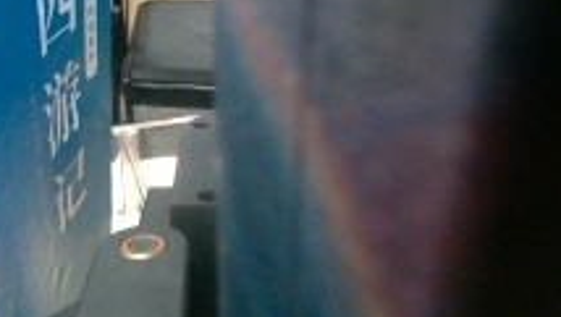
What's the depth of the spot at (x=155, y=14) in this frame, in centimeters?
121.9 cm
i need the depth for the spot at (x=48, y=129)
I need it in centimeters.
15.8 cm
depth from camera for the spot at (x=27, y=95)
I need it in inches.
5.4 in
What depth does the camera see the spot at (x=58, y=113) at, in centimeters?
16.6 cm
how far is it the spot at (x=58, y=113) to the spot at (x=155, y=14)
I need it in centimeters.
111.6 cm
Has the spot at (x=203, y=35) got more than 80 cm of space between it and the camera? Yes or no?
Yes
